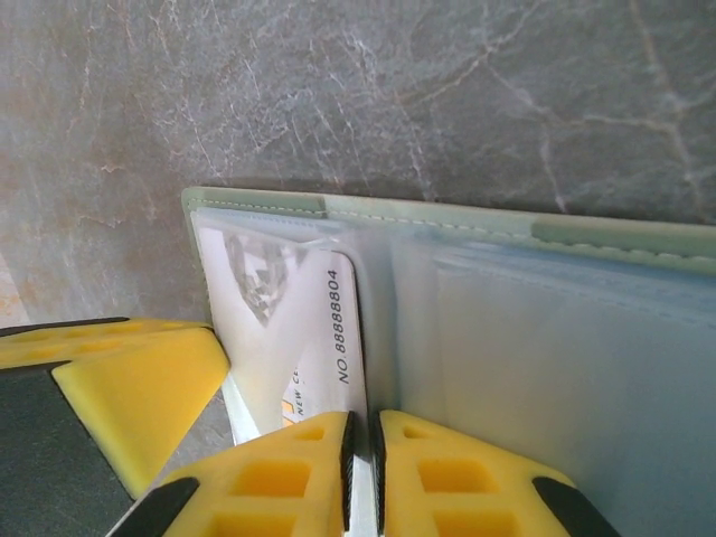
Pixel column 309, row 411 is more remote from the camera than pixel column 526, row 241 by 4 cm.
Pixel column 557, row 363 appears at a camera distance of 6 cm.
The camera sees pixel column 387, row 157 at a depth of 8 cm.
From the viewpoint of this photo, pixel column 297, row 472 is 7 cm away.
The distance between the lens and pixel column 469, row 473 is 7 cm.
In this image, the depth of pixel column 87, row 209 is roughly 20 cm.
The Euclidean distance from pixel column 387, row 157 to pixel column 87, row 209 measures 18 cm.
